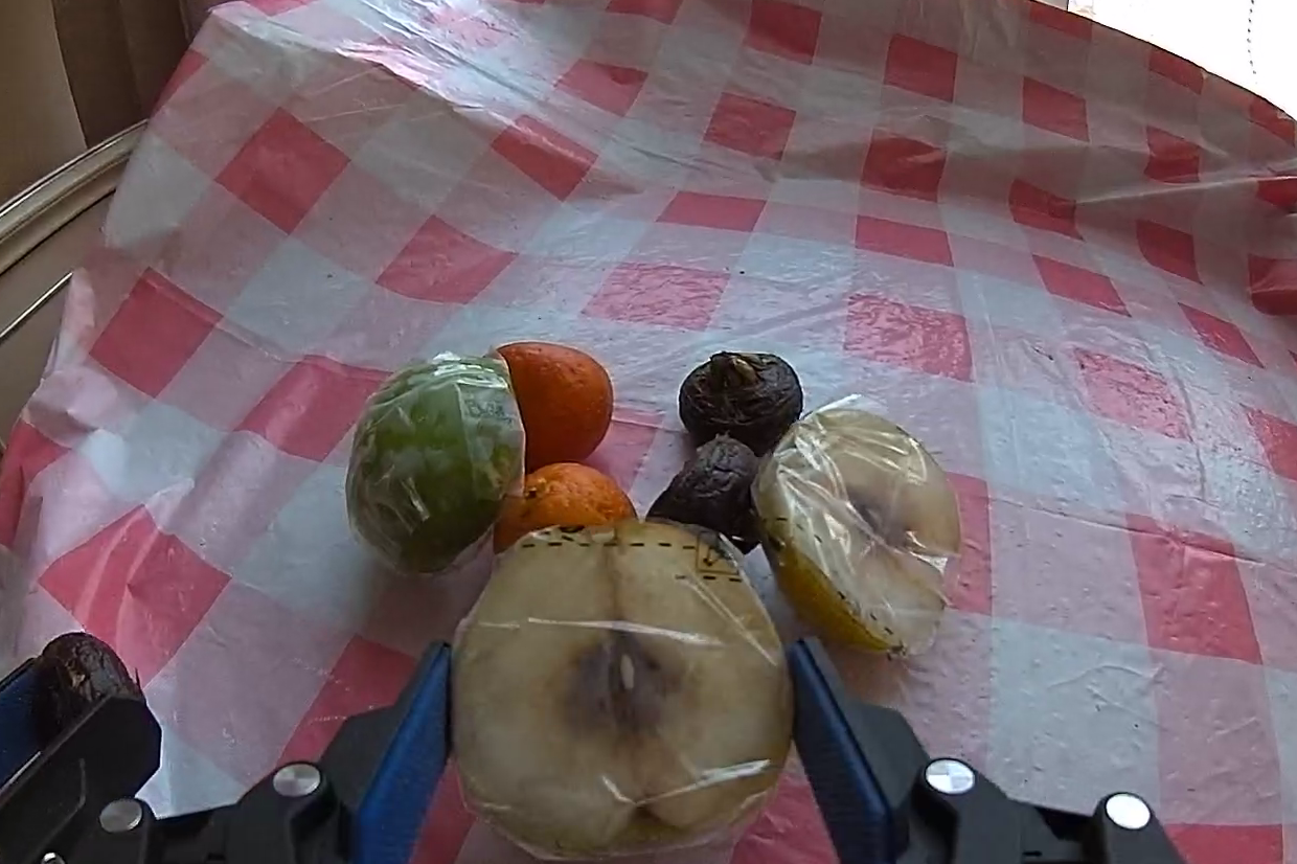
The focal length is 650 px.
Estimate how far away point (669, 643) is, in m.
0.110
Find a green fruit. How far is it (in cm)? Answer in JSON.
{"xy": [439, 434], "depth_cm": 14.9}
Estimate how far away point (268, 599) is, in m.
0.177
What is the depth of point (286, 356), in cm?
26.4
